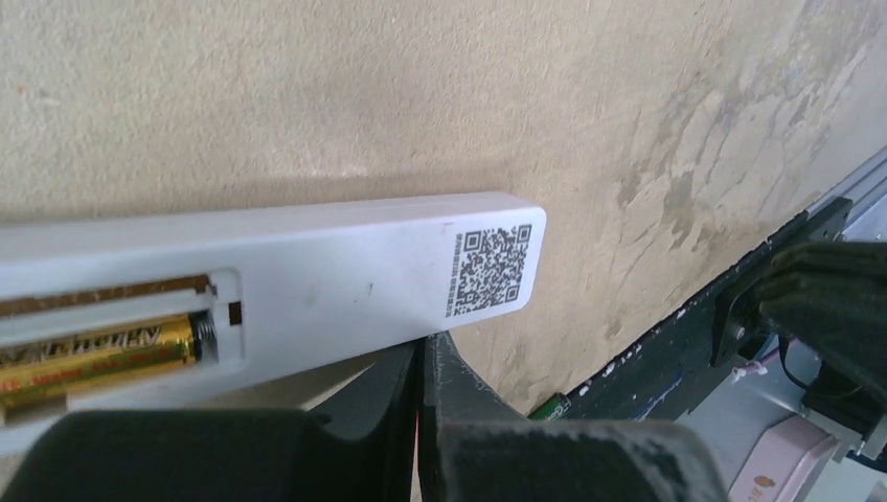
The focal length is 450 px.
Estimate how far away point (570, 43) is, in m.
0.143
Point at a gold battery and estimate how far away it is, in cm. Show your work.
Location: (50, 368)
Endpoints: (98, 329), (109, 383)
Apparent span = sqrt((109 - 98)^2 + (383 - 329)^2) = 55 px
Physical span ≈ 1.0 cm
Depth = focal length * physical span / apparent span = 450 * 1.0 / 55 = 8.2 cm
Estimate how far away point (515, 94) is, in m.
0.138
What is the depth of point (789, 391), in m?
0.587
